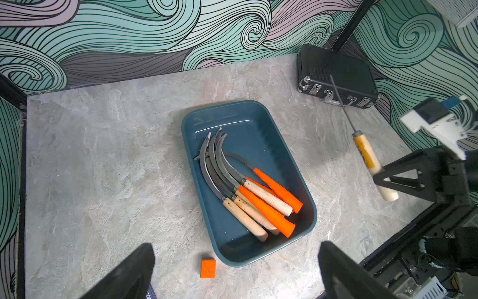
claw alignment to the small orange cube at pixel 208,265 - Left 5.7 centimetres, down 25.9 centimetres
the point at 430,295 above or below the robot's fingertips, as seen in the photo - Below
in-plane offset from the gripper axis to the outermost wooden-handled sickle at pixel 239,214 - Right 0.8 centimetres, down 22.5 centimetres
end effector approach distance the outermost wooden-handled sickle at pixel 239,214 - 23.7 centimetres
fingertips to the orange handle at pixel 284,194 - 35.5 centimetres
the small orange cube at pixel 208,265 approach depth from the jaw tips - 14.4 centimetres
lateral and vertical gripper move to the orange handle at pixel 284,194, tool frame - Right 12.2 centimetres, down 19.6 centimetres
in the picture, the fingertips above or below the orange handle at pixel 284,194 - Below
